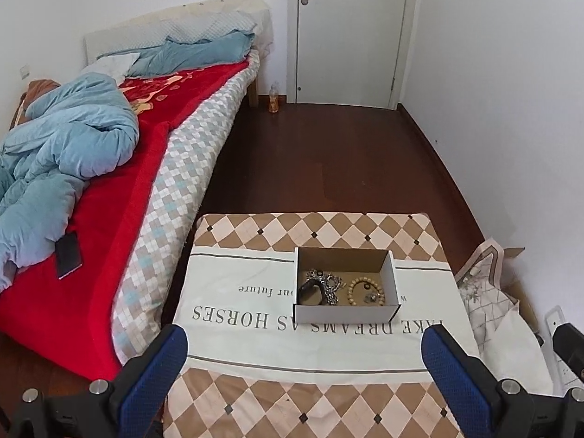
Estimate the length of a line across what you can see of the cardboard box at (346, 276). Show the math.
Actual size ≈ 14.0 cm
Edges: (346, 323), (347, 248)
Apparent size = sqrt((347 - 346)^2 + (323 - 248)^2) = 75 px
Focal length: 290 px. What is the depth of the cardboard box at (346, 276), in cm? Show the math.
Depth = focal length * actual size / apparent size = 290 * 14.0 / 75 = 54.1 cm
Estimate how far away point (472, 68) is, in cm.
106.1
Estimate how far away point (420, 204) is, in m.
1.41
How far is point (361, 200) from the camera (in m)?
1.40
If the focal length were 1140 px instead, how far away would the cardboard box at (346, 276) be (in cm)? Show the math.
Depth = focal length * actual size / apparent size = 1140 * 14.0 / 75 = 212.8 cm
